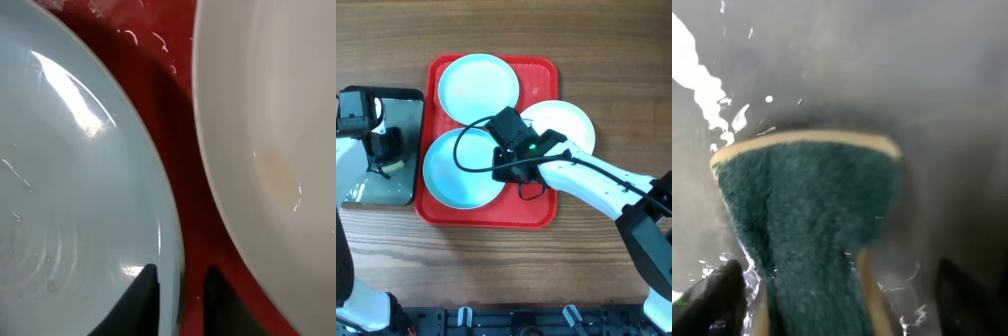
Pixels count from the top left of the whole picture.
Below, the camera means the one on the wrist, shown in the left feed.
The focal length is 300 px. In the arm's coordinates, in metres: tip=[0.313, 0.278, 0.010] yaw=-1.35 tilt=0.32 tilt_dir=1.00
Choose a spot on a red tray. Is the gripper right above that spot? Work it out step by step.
Red tray: pixel (175, 111)
Spot straight below the gripper: (185, 266)
Error right in the picture ≈ -0.005 m
Error up in the picture ≈ 0.051 m
Picture right, in the arm's axes = (cos(yaw), sin(yaw)) = (cos(-1.35), sin(-1.35)) = (0.219, -0.976)
Picture up, in the arm's axes = (-sin(yaw), cos(yaw)) = (0.976, 0.219)
Move = error right · picture right + error up · picture up = -0.005 · (0.219, -0.976) + 0.051 · (0.976, 0.219) = (0.049, 0.016) m
Goal = tip + move = (0.313, 0.278) + (0.049, 0.016) = (0.362, 0.294) m
Length of the move = √(0.049² + 0.016²) = 0.052 m
Lined up (within 0.02 m)? 0.052 ≥ 0.02, so no
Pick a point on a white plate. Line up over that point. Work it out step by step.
White plate: pixel (333, 187)
Spot straight below the gripper: (185, 266)
Error right in the picture ≈ 0.044 m
Error up in the picture ≈ 0.029 m
Picture right, in the arm's axes = (cos(yaw), sin(yaw)) = (cos(-1.35), sin(-1.35)) = (0.219, -0.976)
Picture up, in the arm's axes = (-sin(yaw), cos(yaw)) = (0.976, 0.219)
Move = error right · picture right + error up · picture up = 0.044 · (0.219, -0.976) + 0.029 · (0.976, 0.219) = (0.038, -0.037) m
Goal = tip + move = (0.313, 0.278) + (0.038, -0.037) = (0.351, 0.241) m
Length of the move = √(0.038² + (-0.037)²) = 0.053 m
Already lined up (within 0.02 m)? 0.053 ≥ 0.02, so no
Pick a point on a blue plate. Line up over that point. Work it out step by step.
Blue plate: pixel (7, 187)
Spot straight below the gripper: (185, 266)
Error right in the picture ≈ -0.074 m
Error up in the picture ≈ 0.021 m
Picture right, in the arm's axes = (cos(yaw), sin(yaw)) = (cos(-1.35), sin(-1.35)) = (0.219, -0.976)
Picture up, in the arm's axes = (-sin(yaw), cos(yaw)) = (0.976, 0.219)
Move = error right · picture right + error up · picture up = -0.074 · (0.219, -0.976) + 0.021 · (0.976, 0.219) = (0.004, 0.077) m
Goal = tip + move = (0.313, 0.278) + (0.004, 0.077) = (0.317, 0.355) m
Length of the move = √(0.004² + 0.077²) = 0.077 m
Already lined up (within 0.02 m)? 0.077 ≥ 0.02, so no
